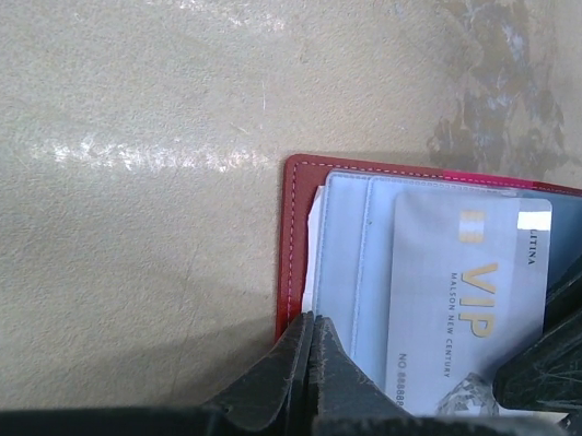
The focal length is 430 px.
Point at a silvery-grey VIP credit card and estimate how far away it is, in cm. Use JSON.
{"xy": [468, 251], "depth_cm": 14.4}
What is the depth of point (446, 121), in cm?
19.2
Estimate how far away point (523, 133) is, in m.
0.232
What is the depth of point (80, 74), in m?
0.105
